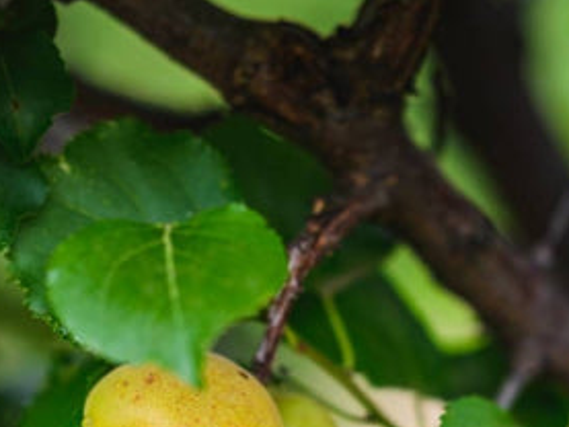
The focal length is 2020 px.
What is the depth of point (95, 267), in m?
0.398
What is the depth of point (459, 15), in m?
0.720
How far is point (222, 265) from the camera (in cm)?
39.7
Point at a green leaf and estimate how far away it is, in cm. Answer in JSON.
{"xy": [165, 284], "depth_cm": 39.0}
